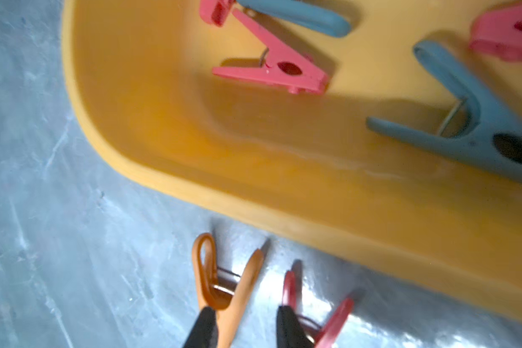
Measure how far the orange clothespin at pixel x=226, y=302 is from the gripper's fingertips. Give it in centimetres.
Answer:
4.6
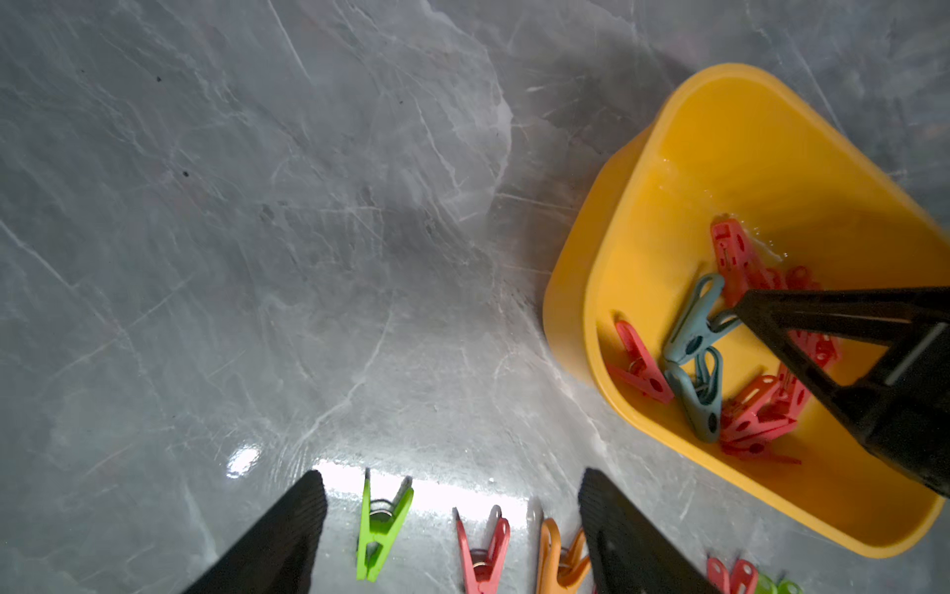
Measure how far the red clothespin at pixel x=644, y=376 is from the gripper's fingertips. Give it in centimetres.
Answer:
15.3
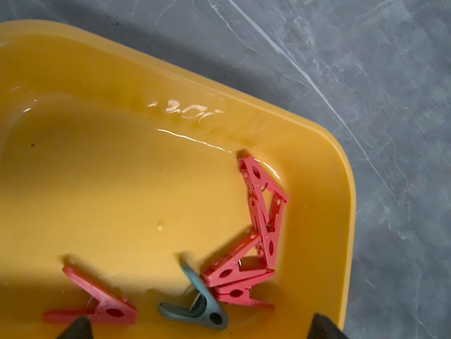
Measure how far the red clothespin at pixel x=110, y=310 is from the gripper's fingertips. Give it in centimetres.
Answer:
11.3
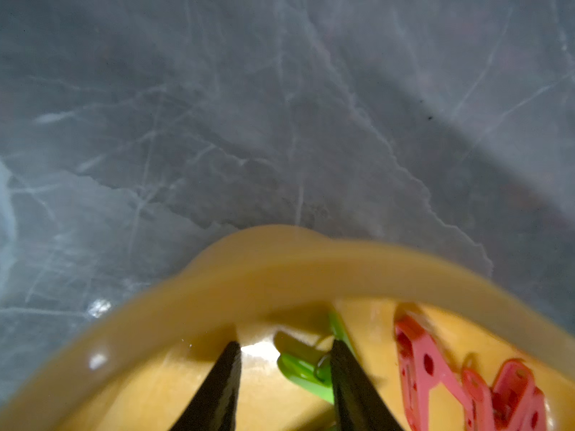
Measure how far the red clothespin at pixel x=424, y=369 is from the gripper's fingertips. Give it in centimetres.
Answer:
5.8
